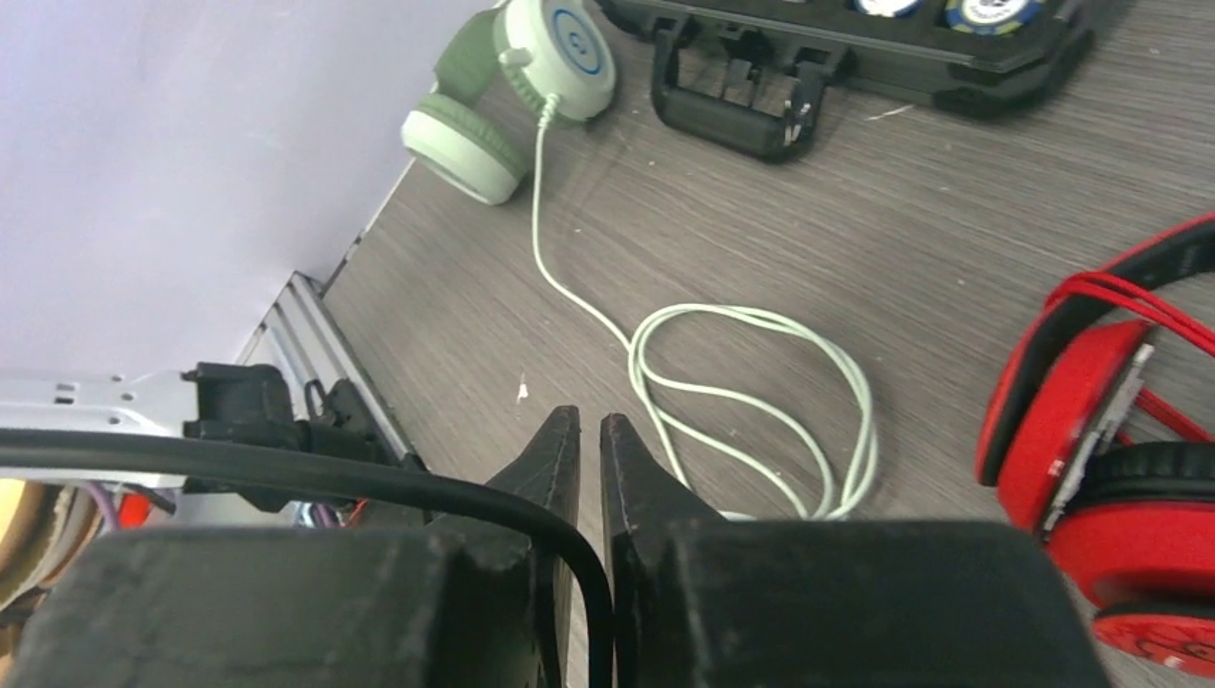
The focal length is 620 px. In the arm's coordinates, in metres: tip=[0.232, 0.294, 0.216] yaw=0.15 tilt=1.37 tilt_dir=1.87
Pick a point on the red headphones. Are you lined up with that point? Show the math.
Red headphones: at (1106, 495)
Where the gripper would land if lowered vertically: (827, 537)
Offset right in the image: about 0.105 m
Offset up in the image: about -0.006 m, after correcting for the viewing angle (in raw pixels, the point is above the landing spot)
Image right, in the arm's axes = (cos(yaw), sin(yaw)) = (cos(0.15), sin(0.15)) = (0.989, 0.149)
Image up, in the arm's axes = (-sin(yaw), cos(yaw)) = (-0.149, 0.989)
Move = offset right * image right + offset up * image up = 0.105 * (0.989, 0.149) + (-0.006) * (-0.149, 0.989) = (0.105, 0.010) m
Target = tip + move = (0.232, 0.294) + (0.105, 0.010) = (0.337, 0.304) m
Length of the move = sqrt(0.105^2 + 0.010^2) = 0.105 m
Lined up (within 0.02 m)? 0.105 >= 0.02, so no
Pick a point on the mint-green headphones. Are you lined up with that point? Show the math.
Mint-green headphones: at (533, 39)
Where the gripper would land if lowered vertically: (827, 537)
Offset right in the image: about -0.117 m
Offset up in the image: about 0.327 m
Image right, in the arm's axes = (cos(yaw), sin(yaw)) = (cos(0.15), sin(0.15)) = (0.989, 0.149)
Image up, in the arm's axes = (-sin(yaw), cos(yaw)) = (-0.149, 0.989)
Move = offset right * image right + offset up * image up = -0.117 * (0.989, 0.149) + 0.327 * (-0.149, 0.989) = (-0.164, 0.306) m
Target = tip + move = (0.232, 0.294) + (-0.164, 0.306) = (0.068, 0.600) m
Length of the move = sqrt((-0.164)^2 + 0.306^2) = 0.347 m
Lined up (within 0.02 m)? 0.347 >= 0.02, so no
